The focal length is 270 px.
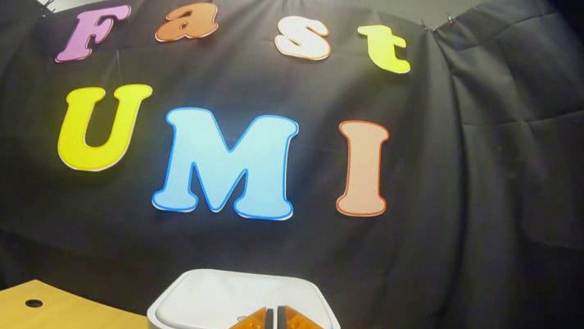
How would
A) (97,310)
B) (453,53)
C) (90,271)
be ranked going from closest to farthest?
(97,310) → (90,271) → (453,53)

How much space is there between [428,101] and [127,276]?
1.100 m

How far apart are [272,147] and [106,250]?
539 mm

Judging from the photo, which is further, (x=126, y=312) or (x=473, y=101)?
(x=473, y=101)

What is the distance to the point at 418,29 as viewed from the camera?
2.958 ft

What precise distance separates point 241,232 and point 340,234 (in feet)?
0.843

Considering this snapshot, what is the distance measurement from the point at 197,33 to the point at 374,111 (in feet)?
1.994

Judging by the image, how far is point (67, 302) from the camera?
1.328ft

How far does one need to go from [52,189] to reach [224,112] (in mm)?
571

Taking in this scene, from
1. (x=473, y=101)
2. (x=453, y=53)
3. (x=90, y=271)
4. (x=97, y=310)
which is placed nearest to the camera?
(x=97, y=310)

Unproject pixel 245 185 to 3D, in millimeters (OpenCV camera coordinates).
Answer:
(-110, 56, 610)

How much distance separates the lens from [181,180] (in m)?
0.581

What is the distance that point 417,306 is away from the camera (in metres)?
0.656

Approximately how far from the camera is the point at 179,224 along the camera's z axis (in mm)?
574

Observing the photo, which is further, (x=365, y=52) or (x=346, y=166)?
(x=365, y=52)

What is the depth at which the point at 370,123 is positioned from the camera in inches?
28.66

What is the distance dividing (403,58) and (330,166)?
1.865ft

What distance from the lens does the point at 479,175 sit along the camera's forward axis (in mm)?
673

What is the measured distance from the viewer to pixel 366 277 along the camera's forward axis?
2.123 ft

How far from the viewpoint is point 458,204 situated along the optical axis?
70.9cm

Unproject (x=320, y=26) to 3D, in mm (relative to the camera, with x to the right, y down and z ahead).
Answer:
(104, -537, 773)

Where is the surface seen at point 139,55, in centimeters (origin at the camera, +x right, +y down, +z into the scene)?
(-45.2, -39.9, 63.6)
